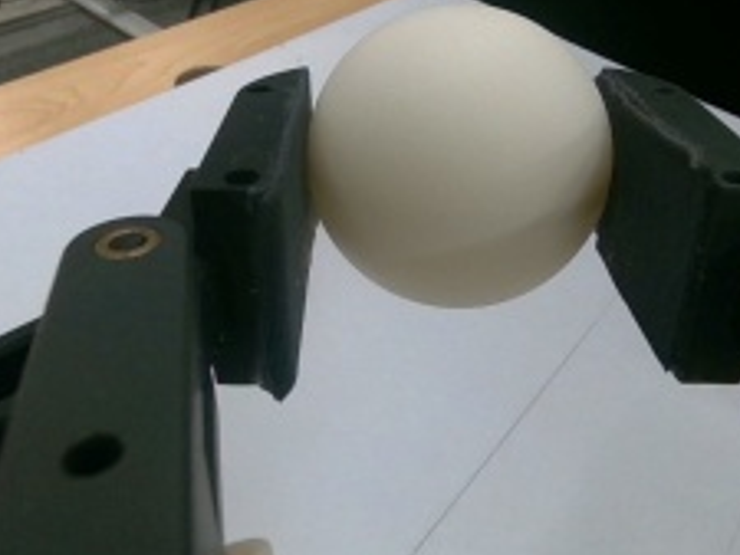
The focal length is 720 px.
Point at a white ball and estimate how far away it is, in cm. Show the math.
Location: (458, 119)
Edge pixels: (310, 155), (610, 155)
Apparent span = 610 - 310 = 300 px
Real span: about 4.4 cm
Depth = focal length * real span / apparent span = 720 * 4.4 / 300 = 10.6 cm
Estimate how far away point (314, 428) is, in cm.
28.9
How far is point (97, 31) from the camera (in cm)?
193.4
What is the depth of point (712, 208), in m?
0.08
